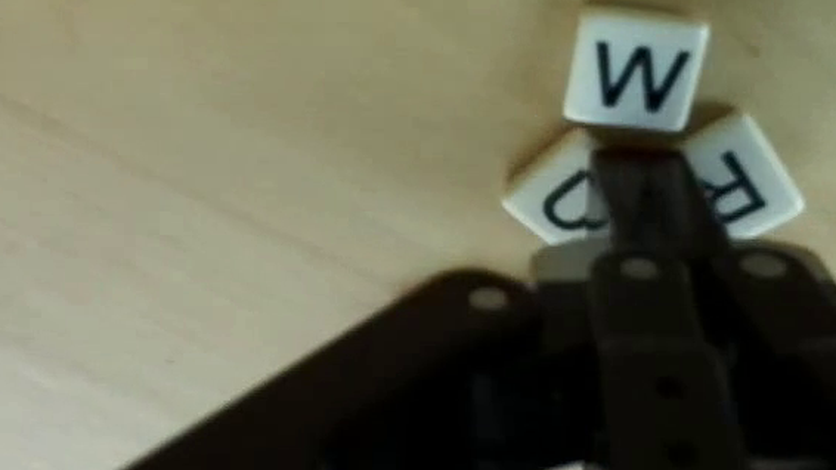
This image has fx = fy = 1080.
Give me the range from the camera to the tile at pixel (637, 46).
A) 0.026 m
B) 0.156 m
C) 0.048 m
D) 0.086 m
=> B)
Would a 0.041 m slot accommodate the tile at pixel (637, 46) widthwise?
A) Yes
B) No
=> A)
